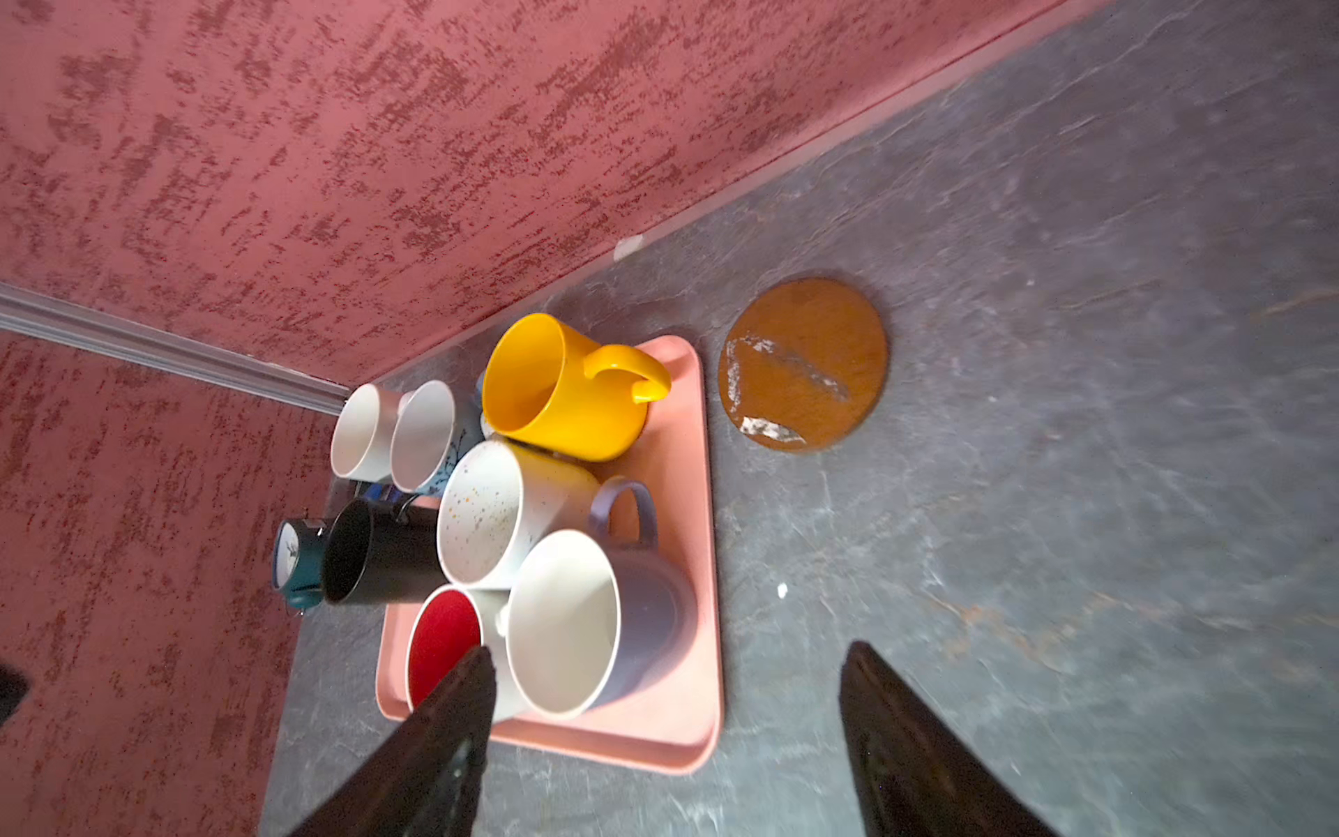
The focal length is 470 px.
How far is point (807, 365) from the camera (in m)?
0.298
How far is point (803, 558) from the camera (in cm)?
27.6
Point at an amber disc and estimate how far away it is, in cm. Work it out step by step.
Position in the image: (803, 362)
Edge pixels: (803, 277), (803, 452)
Apparent span = 452 - 277 = 175 px
Physical span ≈ 11.0 cm
Depth = focal length * physical span / apparent span = 470 * 11.0 / 175 = 29.5 cm
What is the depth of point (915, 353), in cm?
27.4
